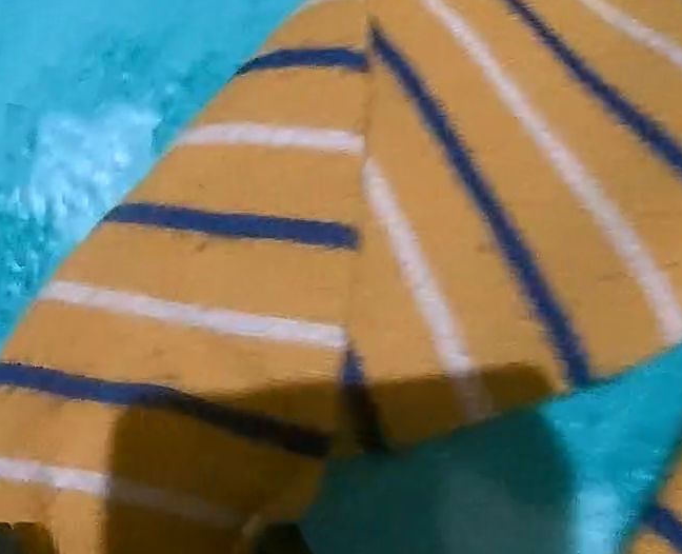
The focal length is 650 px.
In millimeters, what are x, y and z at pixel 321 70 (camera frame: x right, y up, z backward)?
(-3, 52, -160)

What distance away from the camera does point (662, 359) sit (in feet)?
0.414

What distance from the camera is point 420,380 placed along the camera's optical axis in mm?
132

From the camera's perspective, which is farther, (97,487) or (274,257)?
(274,257)

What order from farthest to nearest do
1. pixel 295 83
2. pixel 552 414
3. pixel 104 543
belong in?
pixel 295 83 → pixel 552 414 → pixel 104 543

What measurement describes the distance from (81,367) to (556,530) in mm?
103

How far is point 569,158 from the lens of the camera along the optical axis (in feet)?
0.456

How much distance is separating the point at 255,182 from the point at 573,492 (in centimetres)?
9.5

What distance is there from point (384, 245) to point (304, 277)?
0.062 ft

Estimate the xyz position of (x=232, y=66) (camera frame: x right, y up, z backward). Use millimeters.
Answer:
(-29, 62, -183)

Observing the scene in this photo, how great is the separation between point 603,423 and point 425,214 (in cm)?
5.8

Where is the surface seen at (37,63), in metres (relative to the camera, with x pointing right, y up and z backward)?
(-0.100, 0.078, -0.200)

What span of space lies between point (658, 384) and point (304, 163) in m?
0.092

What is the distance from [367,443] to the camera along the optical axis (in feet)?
0.427

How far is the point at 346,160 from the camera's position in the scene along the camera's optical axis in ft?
0.485

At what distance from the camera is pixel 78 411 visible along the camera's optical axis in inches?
4.74

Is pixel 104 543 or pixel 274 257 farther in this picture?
pixel 274 257

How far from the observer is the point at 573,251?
0.133 meters

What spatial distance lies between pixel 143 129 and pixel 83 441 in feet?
0.320

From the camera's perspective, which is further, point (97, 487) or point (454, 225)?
point (454, 225)

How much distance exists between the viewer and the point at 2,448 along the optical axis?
118 millimetres

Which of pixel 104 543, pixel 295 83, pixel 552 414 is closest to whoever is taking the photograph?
pixel 104 543

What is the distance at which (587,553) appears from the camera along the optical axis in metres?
0.114
